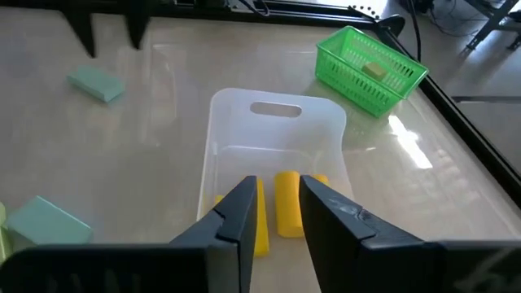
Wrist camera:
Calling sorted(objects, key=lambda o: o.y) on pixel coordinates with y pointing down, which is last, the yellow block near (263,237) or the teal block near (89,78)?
the yellow block
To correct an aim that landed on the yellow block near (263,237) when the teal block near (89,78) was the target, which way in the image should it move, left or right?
left
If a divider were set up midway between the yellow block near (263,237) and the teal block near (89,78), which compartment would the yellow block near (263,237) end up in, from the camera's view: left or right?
right
